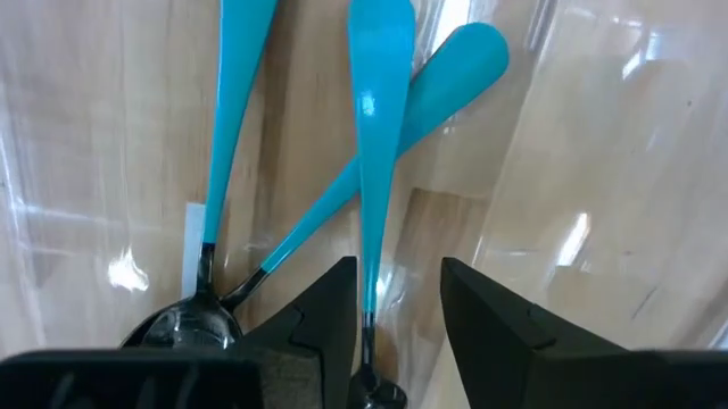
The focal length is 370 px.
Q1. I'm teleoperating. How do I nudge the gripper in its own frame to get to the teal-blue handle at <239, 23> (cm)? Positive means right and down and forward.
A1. -4, -7, 1

